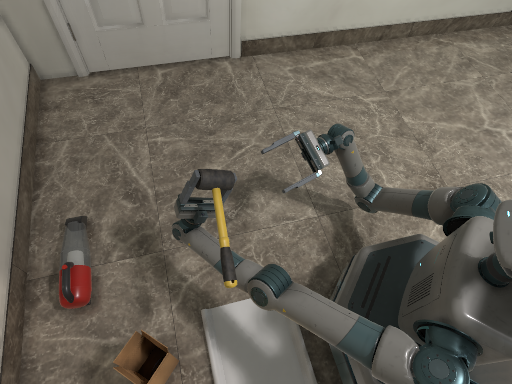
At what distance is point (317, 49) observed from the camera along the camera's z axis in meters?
2.12

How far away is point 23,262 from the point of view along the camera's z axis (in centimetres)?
128.1

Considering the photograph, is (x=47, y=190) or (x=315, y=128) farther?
(x=315, y=128)

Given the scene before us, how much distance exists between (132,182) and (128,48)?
0.78 m

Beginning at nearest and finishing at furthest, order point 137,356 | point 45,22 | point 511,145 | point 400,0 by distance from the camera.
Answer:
point 137,356, point 45,22, point 511,145, point 400,0

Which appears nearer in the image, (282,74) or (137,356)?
(137,356)

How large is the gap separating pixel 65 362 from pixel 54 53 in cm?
144.8

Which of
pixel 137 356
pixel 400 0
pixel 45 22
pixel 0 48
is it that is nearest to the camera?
pixel 137 356

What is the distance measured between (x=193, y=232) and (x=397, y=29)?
6.372 ft

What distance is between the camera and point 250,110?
181.2 centimetres

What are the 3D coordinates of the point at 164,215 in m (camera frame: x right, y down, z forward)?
(-0.388, 0.100, 1.456)

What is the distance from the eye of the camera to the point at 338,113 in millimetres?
1842

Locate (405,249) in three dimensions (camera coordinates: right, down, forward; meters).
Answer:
(0.506, 0.194, 1.160)

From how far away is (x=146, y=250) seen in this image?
1.37m

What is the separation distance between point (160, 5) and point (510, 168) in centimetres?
191.3

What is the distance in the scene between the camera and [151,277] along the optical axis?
131.4 centimetres

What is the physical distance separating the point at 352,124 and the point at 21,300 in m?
1.64

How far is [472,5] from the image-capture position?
7.171 ft

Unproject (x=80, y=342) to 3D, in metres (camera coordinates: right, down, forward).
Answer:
(-0.604, 0.518, 1.181)

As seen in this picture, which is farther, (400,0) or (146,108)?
(400,0)

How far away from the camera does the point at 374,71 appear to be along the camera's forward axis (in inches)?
80.57

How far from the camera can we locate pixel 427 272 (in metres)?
0.89

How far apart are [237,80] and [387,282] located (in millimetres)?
1343
